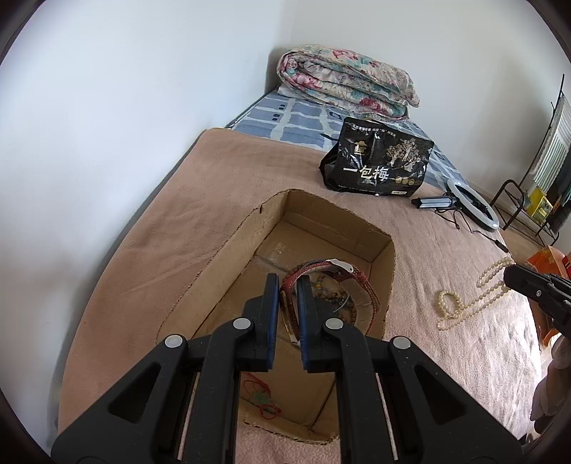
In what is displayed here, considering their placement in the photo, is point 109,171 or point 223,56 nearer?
point 109,171

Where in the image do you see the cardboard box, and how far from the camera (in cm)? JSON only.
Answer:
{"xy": [228, 250], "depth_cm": 22.3}

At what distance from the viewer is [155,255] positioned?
254 millimetres

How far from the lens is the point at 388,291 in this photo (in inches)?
8.40

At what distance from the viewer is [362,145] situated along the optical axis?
0.374 m

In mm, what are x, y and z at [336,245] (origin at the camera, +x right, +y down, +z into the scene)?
(74, 30, 319)

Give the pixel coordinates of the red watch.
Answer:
(331, 276)

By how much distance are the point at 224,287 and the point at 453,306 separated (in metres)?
0.361

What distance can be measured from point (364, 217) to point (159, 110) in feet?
1.343

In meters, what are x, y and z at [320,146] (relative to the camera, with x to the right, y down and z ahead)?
(0.095, -0.214, 0.573)

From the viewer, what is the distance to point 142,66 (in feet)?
0.663

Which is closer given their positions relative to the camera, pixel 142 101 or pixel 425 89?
pixel 142 101

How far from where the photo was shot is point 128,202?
27.9 cm

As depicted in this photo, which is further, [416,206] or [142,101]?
[416,206]

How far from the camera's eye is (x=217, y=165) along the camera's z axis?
0.414 metres

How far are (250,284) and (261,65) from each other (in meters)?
0.887

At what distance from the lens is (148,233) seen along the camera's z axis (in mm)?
273

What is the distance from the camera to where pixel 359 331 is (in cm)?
7.2

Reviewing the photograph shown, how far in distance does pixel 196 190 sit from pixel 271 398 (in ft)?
1.072
